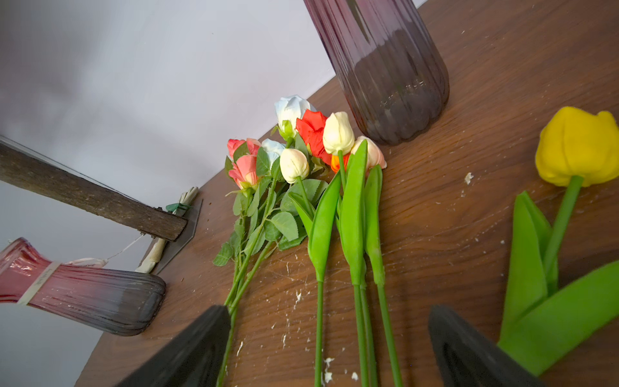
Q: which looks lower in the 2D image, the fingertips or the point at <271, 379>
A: the point at <271, 379>
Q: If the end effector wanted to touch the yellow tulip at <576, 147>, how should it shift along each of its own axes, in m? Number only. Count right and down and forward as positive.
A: [+0.140, -0.056, +0.060]
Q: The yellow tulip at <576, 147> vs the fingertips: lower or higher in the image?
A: higher
